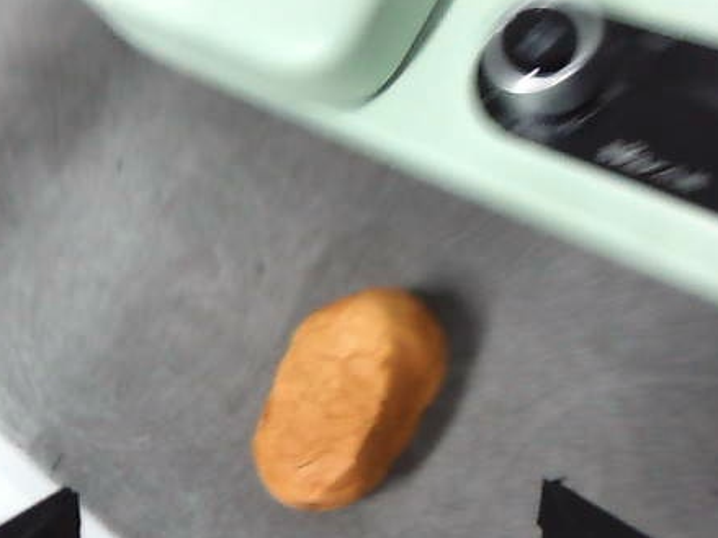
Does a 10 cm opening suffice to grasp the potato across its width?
yes
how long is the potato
The actual length of the potato is close to 8.9 cm.
